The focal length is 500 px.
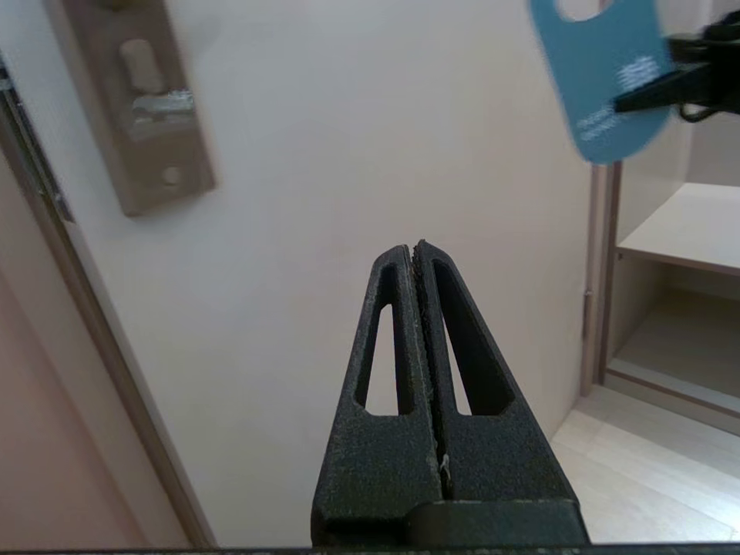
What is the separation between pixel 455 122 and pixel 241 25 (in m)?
0.324

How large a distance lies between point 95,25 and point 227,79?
114 mm

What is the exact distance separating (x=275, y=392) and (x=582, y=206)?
2.461ft

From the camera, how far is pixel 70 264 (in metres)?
0.390

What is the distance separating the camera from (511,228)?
2.704 ft

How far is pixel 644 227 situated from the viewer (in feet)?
3.826

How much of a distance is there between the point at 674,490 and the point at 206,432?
0.988 meters

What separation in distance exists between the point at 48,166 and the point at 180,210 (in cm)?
10.0

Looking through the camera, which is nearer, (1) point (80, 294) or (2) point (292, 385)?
(1) point (80, 294)

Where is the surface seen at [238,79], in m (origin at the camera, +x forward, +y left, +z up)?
(0.434, 0.114, 0.172)

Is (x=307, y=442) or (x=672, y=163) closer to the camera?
(x=307, y=442)

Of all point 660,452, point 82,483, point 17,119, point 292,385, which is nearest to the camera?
point 17,119

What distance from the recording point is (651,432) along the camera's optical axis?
1135 mm

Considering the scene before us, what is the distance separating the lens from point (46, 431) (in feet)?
1.407

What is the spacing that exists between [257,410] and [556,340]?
75.1cm

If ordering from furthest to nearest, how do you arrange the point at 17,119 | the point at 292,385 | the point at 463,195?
the point at 463,195 → the point at 292,385 → the point at 17,119

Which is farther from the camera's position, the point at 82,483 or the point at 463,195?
the point at 463,195

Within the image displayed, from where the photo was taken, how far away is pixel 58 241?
1.253 feet

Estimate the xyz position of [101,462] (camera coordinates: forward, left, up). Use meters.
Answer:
(0.465, 0.253, -0.175)

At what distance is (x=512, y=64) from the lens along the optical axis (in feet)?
2.390

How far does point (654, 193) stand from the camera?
3.915ft

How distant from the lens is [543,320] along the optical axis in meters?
0.999

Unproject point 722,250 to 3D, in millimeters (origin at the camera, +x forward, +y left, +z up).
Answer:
(1036, -731, 55)
